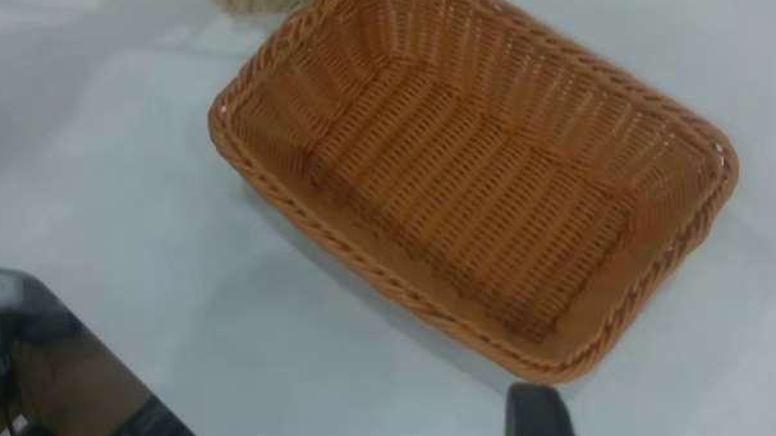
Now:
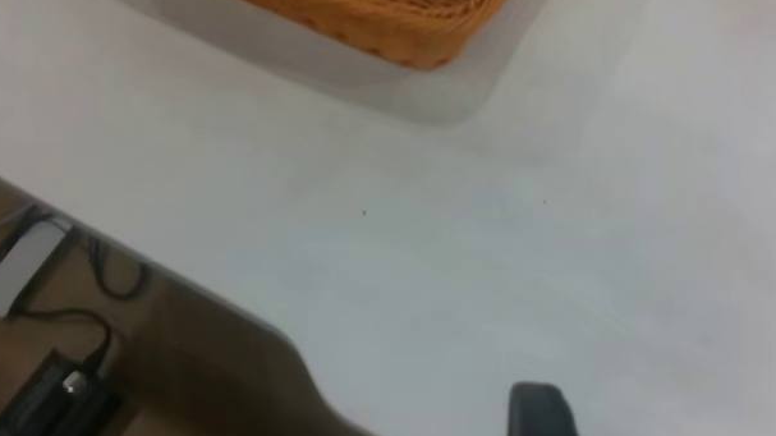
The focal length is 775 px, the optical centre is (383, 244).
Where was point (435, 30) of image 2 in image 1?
[530, 377]
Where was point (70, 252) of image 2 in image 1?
hidden
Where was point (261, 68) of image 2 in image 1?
[379, 314]
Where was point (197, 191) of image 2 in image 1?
[302, 429]
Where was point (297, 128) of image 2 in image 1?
[400, 383]
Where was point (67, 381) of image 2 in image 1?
hidden
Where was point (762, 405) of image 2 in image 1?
out of view
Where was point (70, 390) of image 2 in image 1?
hidden
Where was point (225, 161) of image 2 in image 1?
[331, 404]
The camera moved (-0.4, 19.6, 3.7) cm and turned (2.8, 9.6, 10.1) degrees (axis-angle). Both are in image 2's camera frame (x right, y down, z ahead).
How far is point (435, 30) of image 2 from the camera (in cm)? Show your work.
Same point in image 1: (530, 377)
Lens distortion: small
Without the rotation = (530, 377) rotated by (-2.8, -9.6, -10.1) degrees = (424, 397)
Parallax in y = 397 - 30 = 367 px
Pixels from centre = 397 - 244 = 153 px
Depth = (focal length * move down - pixels from centre * move ahead) / parallax = (775 * 19.6 - 153 * 3.7) / 367 = (15190 - 566.1) / 367 = 14623.9 / 367 = 39.8 cm
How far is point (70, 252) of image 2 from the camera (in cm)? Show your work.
Same point in image 1: hidden, so can't triangulate
Depth ~ 135.2 cm
